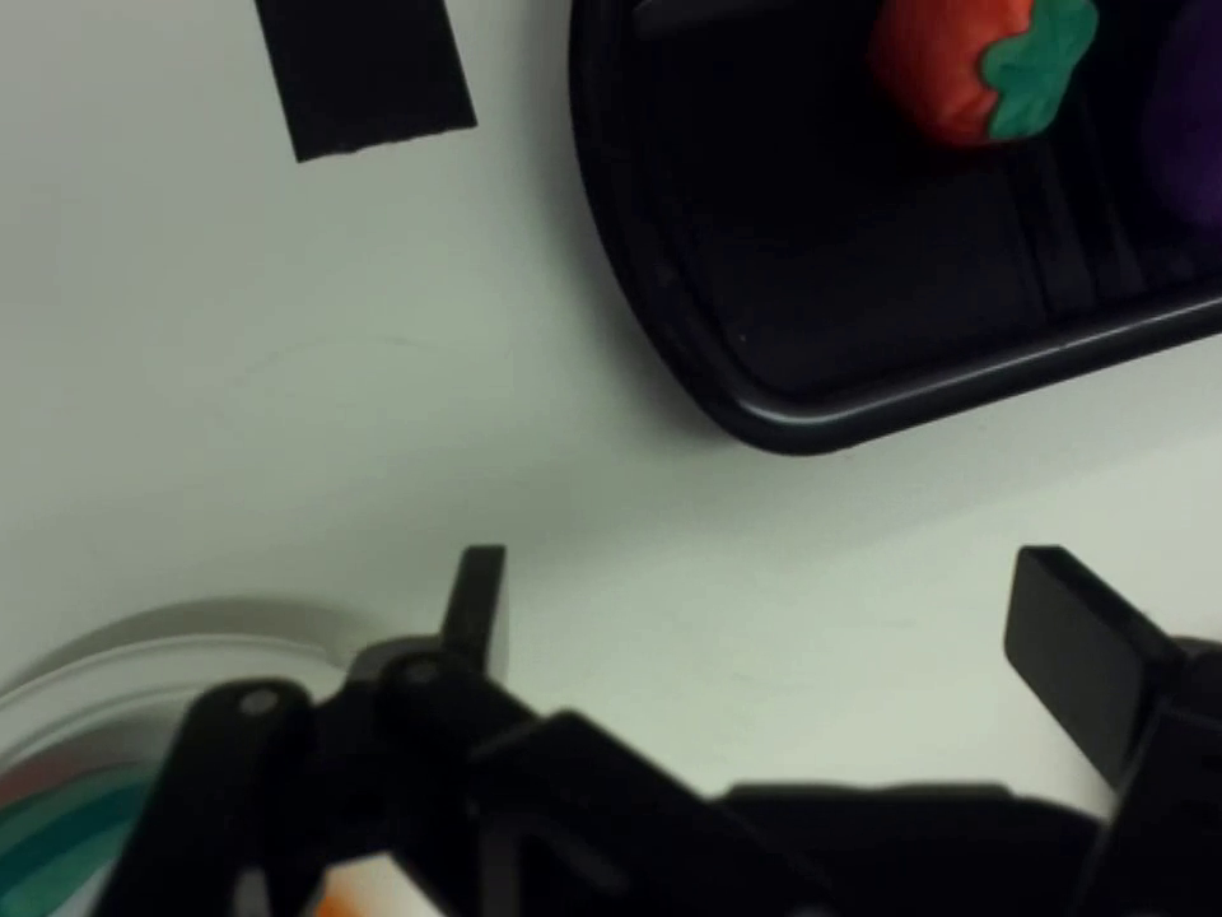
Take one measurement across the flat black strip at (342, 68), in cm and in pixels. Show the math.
Physical span ≈ 5.0 cm
Edges: (275, 82), (456, 45)
Span in pixels = √((456 - 275)² + (82 - 45)²) = 185 px
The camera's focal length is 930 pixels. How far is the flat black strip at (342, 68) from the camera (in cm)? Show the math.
Distance = focal length × physical span / span in pixels = 930 × 5.0 / 185 = 25.1 cm
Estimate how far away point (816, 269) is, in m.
0.271
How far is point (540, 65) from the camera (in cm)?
26.3
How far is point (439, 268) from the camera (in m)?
0.256
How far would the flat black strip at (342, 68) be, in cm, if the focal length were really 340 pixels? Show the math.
Distance = focal length × physical span / span in pixels = 340 × 5.0 / 185 = 9.2 cm
